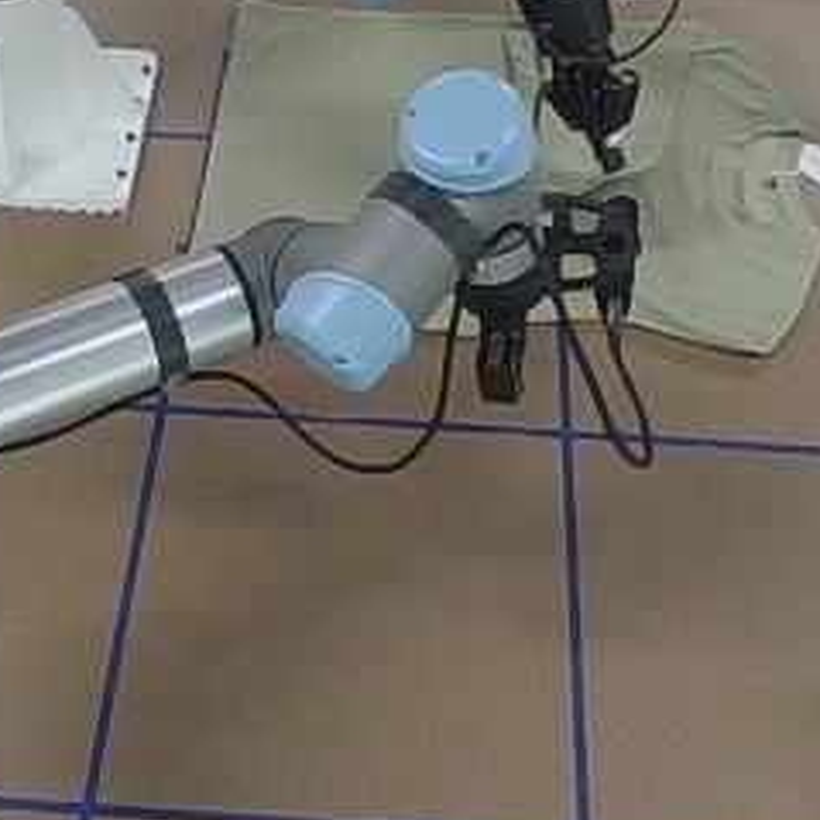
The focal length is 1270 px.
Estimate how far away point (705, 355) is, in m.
1.298
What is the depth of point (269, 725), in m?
1.062
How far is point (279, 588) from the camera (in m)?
1.135
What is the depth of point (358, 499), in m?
1.193
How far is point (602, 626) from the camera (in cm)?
111.5
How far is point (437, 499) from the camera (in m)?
1.192
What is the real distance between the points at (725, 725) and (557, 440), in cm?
31.4
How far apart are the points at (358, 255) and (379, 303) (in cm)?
3.1
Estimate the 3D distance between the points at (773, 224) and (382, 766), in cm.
76.1
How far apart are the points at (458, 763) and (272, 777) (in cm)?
15.3
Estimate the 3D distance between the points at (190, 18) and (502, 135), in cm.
100.5
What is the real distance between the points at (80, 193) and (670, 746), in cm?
84.9
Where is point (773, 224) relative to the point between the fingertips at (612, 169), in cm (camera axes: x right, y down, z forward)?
21.2, 2.5, 15.7
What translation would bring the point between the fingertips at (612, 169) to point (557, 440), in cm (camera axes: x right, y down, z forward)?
-5.4, 26.4, -0.4
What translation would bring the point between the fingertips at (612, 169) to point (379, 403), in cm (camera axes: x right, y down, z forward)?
-22.6, 22.6, 2.4
